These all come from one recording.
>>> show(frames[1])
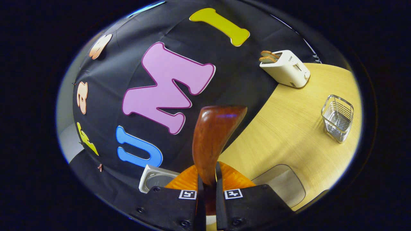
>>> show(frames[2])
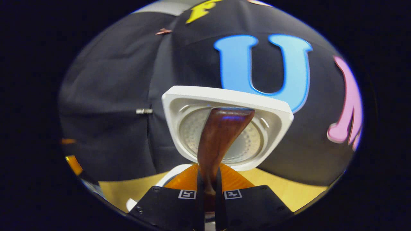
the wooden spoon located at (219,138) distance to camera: 7.3 cm
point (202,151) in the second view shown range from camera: 8.1 cm
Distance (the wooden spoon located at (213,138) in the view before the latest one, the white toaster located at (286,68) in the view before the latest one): 40.1 cm
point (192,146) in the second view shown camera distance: 23.3 cm
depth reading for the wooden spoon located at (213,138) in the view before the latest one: 7.2 cm
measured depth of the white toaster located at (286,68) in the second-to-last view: 24.5 cm
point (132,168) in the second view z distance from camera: 56.0 cm
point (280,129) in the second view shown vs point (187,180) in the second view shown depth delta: 3.4 cm
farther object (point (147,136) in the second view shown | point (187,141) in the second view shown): point (147,136) in the second view shown
